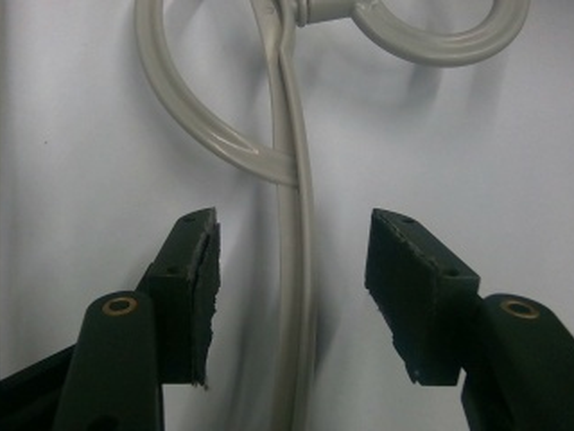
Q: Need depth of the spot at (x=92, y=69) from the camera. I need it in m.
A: 0.140 m.
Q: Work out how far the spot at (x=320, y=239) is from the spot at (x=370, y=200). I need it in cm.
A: 2.5 cm.
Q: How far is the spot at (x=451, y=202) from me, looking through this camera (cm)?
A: 14.8 cm.
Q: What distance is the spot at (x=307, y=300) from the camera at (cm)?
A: 12.0 cm.
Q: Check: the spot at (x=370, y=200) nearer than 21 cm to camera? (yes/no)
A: Yes.
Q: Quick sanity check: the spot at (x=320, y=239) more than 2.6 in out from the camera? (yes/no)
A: Yes.
